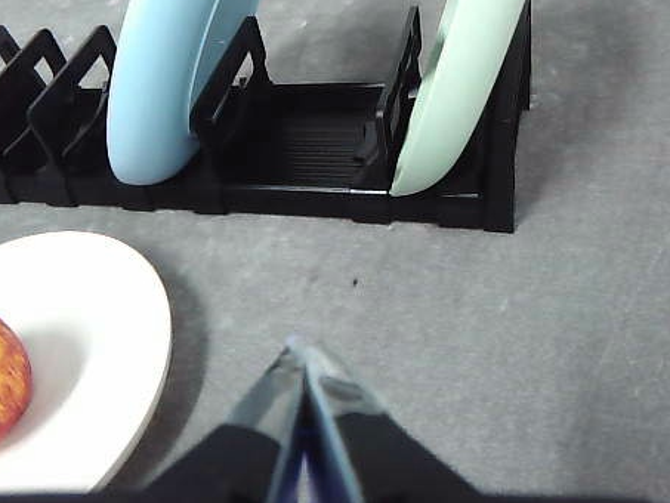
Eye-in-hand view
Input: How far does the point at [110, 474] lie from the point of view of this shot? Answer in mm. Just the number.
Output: 298
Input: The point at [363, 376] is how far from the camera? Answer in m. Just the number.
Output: 0.330
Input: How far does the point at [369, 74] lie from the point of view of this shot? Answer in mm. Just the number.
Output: 493
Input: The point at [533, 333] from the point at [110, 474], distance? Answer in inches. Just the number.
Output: 8.1
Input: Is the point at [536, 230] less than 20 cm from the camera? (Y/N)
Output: N
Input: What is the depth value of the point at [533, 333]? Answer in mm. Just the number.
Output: 326
